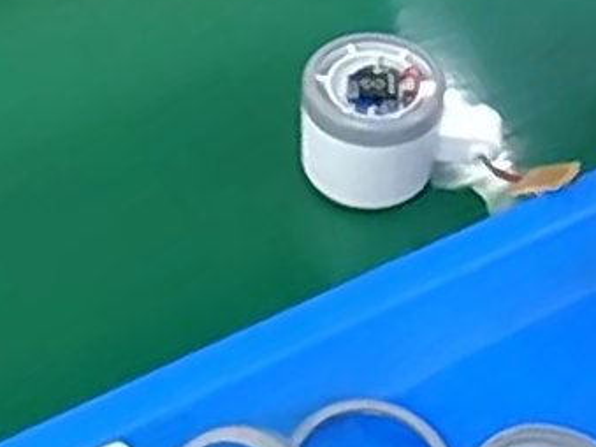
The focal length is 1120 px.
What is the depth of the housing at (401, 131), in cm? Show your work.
Endpoints: (299, 121), (501, 121)
True size ≈ 8.7 cm
Size in pixels = 501 - 299 = 202 px
Distance from the camera = focal length · true size / size in pixels = 1120 · 8.7 / 202 = 48.2 cm
